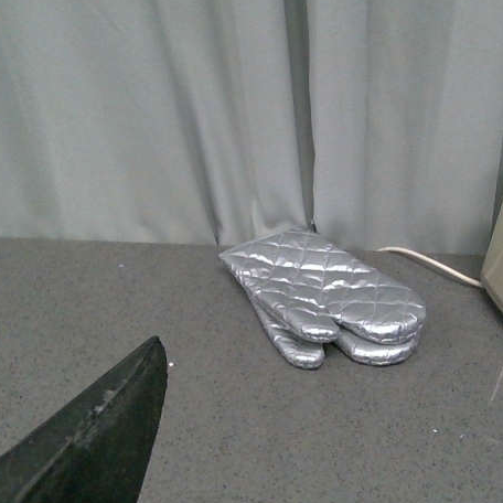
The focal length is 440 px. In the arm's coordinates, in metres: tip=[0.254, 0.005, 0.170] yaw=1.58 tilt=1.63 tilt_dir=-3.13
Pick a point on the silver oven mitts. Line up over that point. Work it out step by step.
Silver oven mitts: pixel (324, 296)
Going straight down, the gripper lands: below the picture
Gap right in the picture ≈ 0.024 m
Gap up in the picture ≈ 0.376 m
Picture right, in the arm's axes = (cos(yaw), sin(yaw)) = (cos(1.58), sin(1.58)) = (-0.009, 1.000)
Picture up, in the arm's axes = (-sin(yaw), cos(yaw)) = (-1.000, -0.009)
Move = gap right * picture right + gap up * picture up = 0.024 * (-0.009, 1.000) + 0.376 * (-1.000, -0.009) = (-0.376, 0.021) m
Goal = tip + move = (0.254, 0.005) + (-0.376, 0.021) = (-0.122, 0.026) m
Length of the move = sqrt((-0.376)^2 + 0.021^2) = 0.377 m
Lined up before moving (within 0.02 m)? 0.377 >= 0.02, so no
